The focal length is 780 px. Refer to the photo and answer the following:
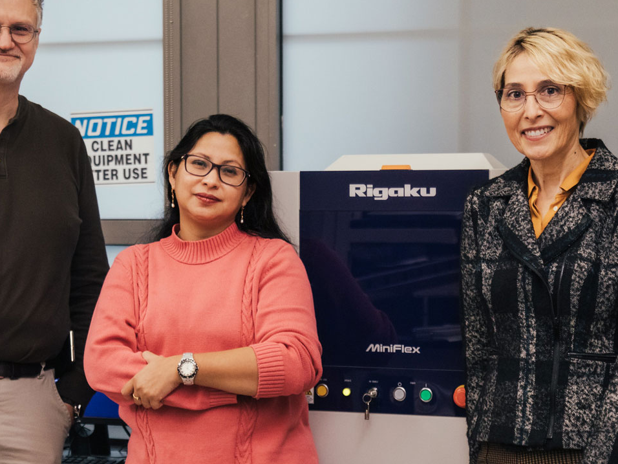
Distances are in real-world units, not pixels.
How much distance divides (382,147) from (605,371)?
1348mm

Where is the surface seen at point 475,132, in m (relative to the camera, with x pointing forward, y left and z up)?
(2.51, -0.52, 0.31)

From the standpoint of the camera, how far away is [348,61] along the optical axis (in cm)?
262

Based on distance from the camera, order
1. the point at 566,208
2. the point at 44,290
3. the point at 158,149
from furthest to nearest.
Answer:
the point at 158,149, the point at 44,290, the point at 566,208

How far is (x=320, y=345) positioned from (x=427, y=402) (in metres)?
0.30

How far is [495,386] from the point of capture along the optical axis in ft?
4.76

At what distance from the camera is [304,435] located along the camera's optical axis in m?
1.53

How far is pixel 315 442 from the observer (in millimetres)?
1739

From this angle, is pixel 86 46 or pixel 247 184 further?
pixel 86 46

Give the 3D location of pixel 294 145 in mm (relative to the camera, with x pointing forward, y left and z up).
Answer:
(2640, 50, 291)

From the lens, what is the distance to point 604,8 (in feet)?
7.97

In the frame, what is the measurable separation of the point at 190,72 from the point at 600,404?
1.75 metres

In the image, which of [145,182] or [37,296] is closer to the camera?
[37,296]

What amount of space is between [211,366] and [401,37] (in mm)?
1542

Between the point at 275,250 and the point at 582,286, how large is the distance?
563 mm

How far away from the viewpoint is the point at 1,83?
1.67 metres

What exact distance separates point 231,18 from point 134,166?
1.99ft

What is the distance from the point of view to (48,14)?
109 inches

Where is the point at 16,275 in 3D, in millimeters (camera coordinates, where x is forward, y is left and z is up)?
(1641, 629, -93)

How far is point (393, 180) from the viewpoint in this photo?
5.66ft

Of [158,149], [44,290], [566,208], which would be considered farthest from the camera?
[158,149]

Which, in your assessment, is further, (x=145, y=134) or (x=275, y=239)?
(x=145, y=134)

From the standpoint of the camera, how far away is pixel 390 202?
5.66 ft
